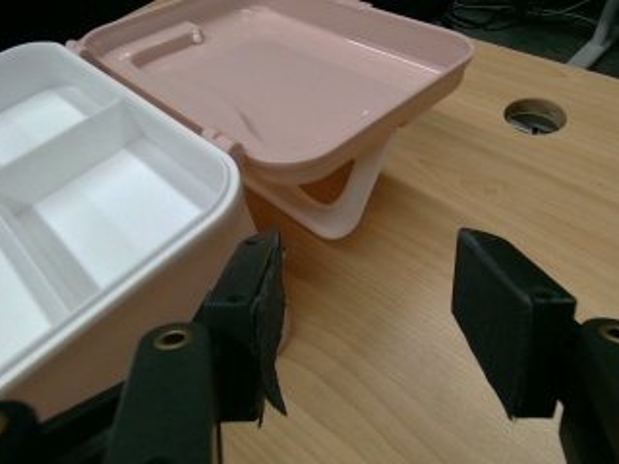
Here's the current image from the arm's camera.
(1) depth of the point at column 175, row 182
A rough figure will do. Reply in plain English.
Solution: I'd estimate 21 centimeters.
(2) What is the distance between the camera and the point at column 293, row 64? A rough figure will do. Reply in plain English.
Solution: Approximately 29 centimeters.
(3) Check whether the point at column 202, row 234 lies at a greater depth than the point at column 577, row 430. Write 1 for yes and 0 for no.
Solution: 1
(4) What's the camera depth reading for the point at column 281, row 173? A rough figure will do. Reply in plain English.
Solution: The camera is 19 centimeters from the point at column 281, row 173.
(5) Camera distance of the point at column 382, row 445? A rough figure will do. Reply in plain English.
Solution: I'd say 22 centimeters.
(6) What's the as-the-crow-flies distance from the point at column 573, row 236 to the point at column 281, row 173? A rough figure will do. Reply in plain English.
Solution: About 21 centimeters apart.
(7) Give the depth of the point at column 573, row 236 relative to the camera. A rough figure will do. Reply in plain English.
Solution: Estimated at 27 centimeters.
